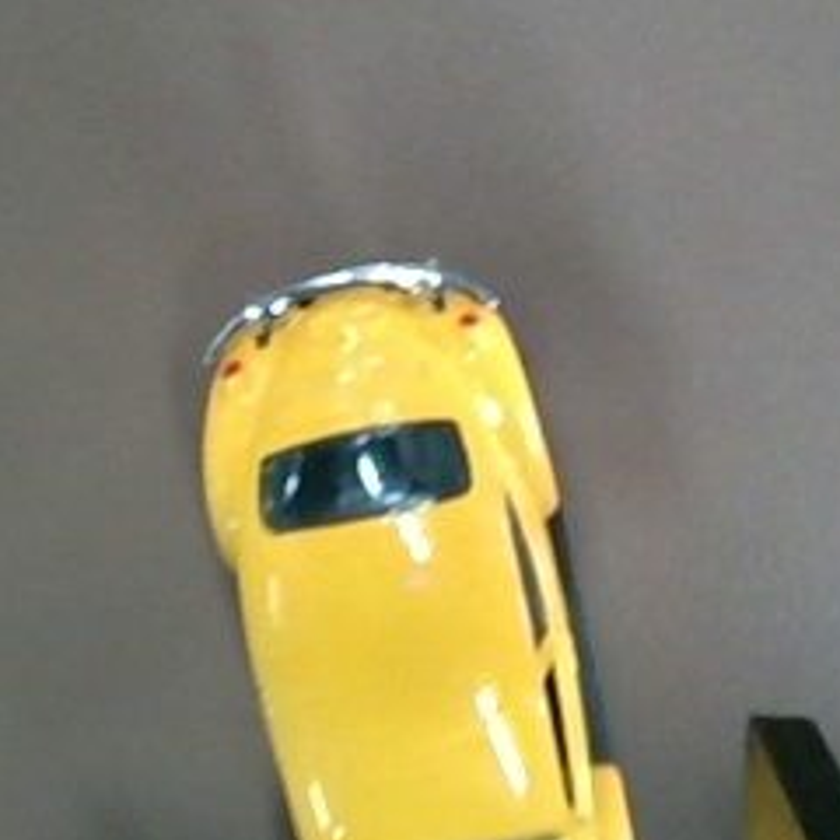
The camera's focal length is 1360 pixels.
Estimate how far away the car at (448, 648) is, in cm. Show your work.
Real size ≈ 4.2 cm
Endpoints: (262, 690), (576, 620)
Apparent size = √((576 - 262)² + (690 - 620)²) = 322 px
Distance from the camera = focal length × real size / apparent size = 1360 × 4.2 / 322 = 17.7 cm
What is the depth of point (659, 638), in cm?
20.0
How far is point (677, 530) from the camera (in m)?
0.20
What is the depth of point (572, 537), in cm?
19.9
